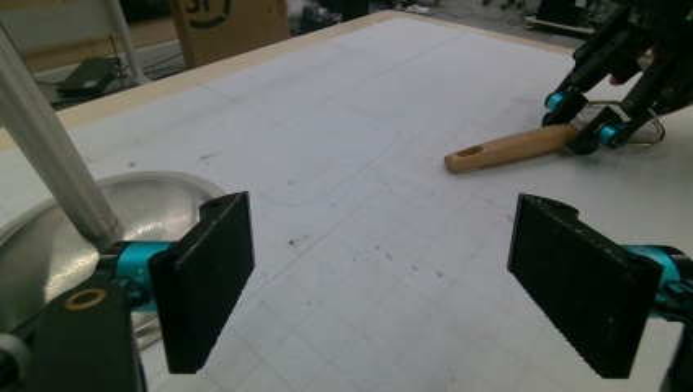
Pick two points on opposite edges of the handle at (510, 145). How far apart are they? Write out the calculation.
True span ≈ 2.1 cm
Edge pixels: (508, 136), (515, 161)
Apparent span = √((515 - 508)² + (161 - 136)²) = 26 px
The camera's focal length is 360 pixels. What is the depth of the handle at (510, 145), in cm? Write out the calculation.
Depth = focal length × true span / apparent span = 360 × 2.1 / 26 = 29.1 cm
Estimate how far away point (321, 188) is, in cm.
25.9
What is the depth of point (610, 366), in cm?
6.7
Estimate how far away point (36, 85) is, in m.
0.151
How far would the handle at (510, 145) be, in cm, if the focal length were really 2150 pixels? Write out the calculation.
Depth = focal length × true span / apparent span = 2150 × 2.1 / 26 = 173.7 cm
